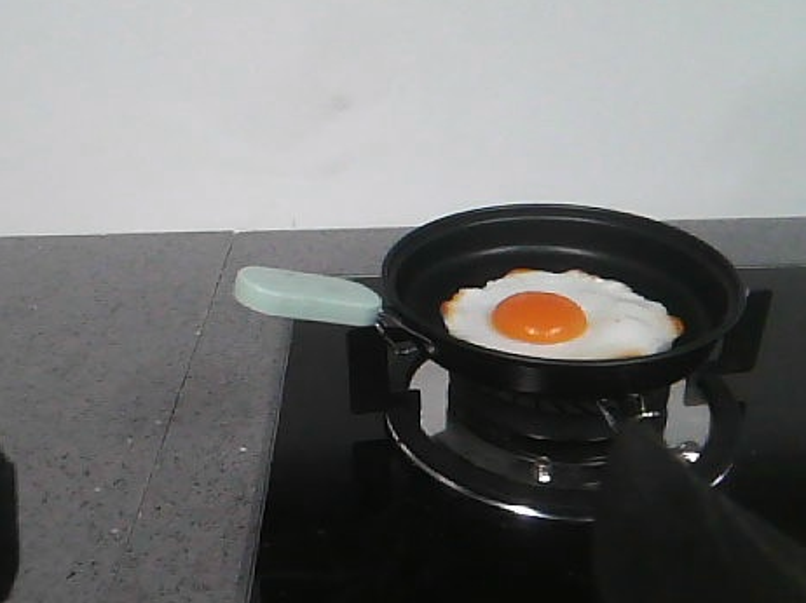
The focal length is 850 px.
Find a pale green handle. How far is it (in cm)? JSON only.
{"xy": [274, 291], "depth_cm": 33.8}
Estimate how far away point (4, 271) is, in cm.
65.5
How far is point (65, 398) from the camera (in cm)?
49.6
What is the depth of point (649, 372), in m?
0.35
